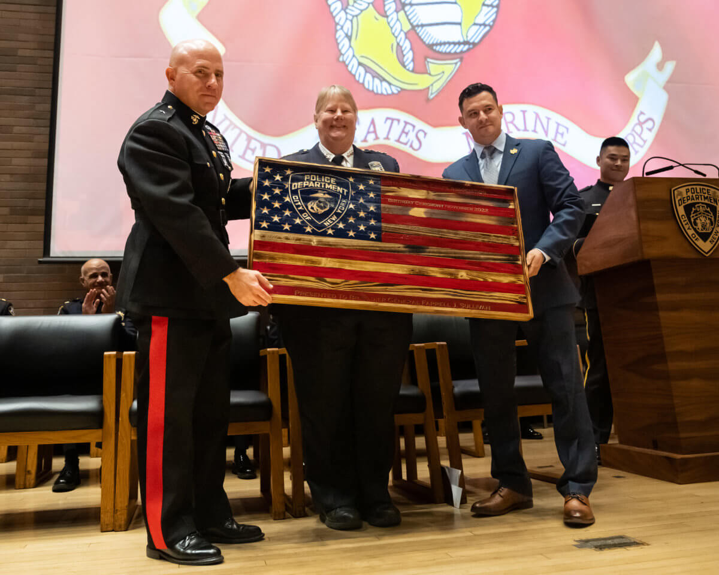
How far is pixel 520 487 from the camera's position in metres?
2.30

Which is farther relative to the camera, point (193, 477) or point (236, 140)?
point (236, 140)

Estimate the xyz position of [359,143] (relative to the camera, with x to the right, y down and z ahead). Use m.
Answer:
(0.00, -1.05, 4.36)

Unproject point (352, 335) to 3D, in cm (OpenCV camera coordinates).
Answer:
(-2, 17, 217)

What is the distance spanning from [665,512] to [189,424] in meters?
1.72

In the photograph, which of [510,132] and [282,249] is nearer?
[282,249]

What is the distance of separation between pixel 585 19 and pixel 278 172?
390cm

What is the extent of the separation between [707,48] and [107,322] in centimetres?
511

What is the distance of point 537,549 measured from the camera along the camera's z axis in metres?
1.80

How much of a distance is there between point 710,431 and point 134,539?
2.46m

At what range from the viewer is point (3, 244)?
477 cm

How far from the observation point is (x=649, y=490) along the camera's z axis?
2555 mm

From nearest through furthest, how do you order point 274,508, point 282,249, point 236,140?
point 282,249 → point 274,508 → point 236,140

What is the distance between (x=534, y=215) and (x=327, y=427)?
1151mm

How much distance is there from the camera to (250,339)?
119 inches

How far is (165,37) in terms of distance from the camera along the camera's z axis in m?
4.28

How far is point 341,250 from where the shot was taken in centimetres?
201

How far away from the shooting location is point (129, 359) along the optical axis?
2344mm

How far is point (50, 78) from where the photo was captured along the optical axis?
482 cm

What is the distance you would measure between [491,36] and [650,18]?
143 cm

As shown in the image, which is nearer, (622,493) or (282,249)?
(282,249)

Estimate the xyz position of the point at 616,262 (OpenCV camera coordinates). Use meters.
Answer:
(1.21, -0.12, 2.81)

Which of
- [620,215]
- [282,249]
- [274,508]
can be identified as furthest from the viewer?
[620,215]
